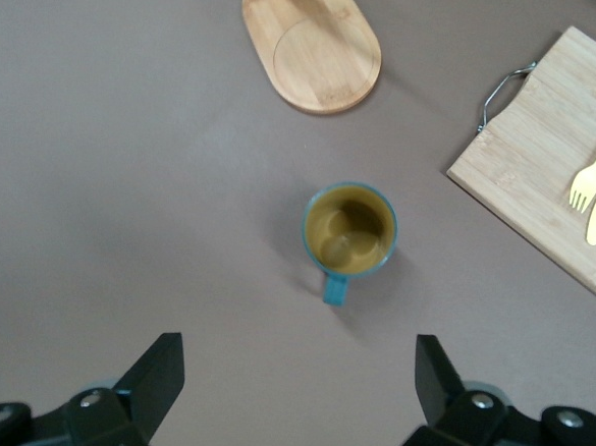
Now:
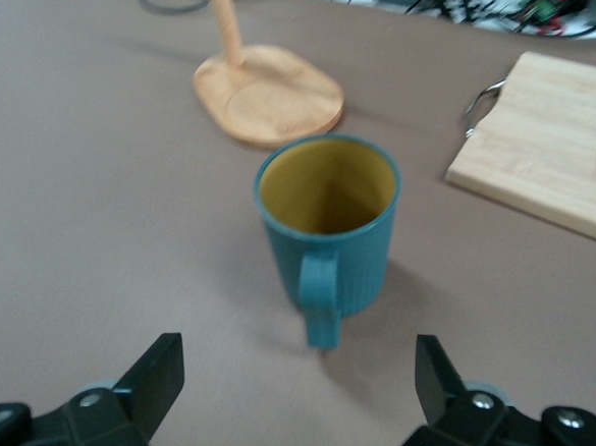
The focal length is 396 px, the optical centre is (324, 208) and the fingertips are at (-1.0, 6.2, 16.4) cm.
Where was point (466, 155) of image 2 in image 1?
[466, 158]
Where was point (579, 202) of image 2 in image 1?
[533, 219]
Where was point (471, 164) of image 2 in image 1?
[468, 168]
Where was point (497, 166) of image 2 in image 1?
[487, 174]
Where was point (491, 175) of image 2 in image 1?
[479, 182]
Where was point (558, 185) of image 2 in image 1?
[525, 202]
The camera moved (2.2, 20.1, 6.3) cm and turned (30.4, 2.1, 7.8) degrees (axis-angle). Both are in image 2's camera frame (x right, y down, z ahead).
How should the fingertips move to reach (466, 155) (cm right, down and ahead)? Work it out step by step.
In image 1: (466, 158)
Lens distortion: small
With the camera's turn undone = (466, 158) rotated by (-30.4, -2.1, -7.8) degrees = (465, 356)
Disparity in y = 356 - 155 = 201 px
Pixels from centre = 356 - 208 = 148 px
Depth = (focal length × move down - pixels from centre × move ahead) / disparity = (396 × 20.1 - 148 × 6.3) / 201 = (7959.6 - 932.4) / 201 = 7027.2 / 201 = 35.0 cm
Right of the camera = (x - centre x) × depth / focal length = (466 - 324) × 35.0 / 396 = 12.6 cm
Down from the camera = (y - centre y) × depth / focal length = (155 - 208) × 35.0 / 396 = -4.7 cm
From the fingertips = (right, down, depth) - fingertips = (12.6, -4.7, 35.0) - (-1.0, 6.2, 16.4) = (13.6, -10.9, 18.6) cm
Between the fingers? no
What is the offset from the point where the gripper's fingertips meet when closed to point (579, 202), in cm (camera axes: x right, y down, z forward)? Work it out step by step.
In image 1: (533, 219)
Lens distortion: small
With the camera's turn undone = (533, 219) rotated by (-30.4, -2.1, -7.8) degrees = (560, 417)
Disparity in y = 417 - 202 = 215 px
Pixels from centre = 417 - 208 = 209 px
Depth = (focal length × move down - pixels from centre × move ahead) / disparity = (396 × 20.1 - 209 × 6.3) / 215 = (7959.6 - 1316.7) / 215 = 6642.9 / 215 = 30.9 cm
Right of the camera ≈ 20.1 cm
Down from the camera ≈ -0.5 cm
From the fingertips = (right, down, depth) - fingertips = (20.1, -0.5, 30.9) - (-1.0, 6.2, 16.4) = (21.1, -6.7, 14.5) cm
Between the fingers? no
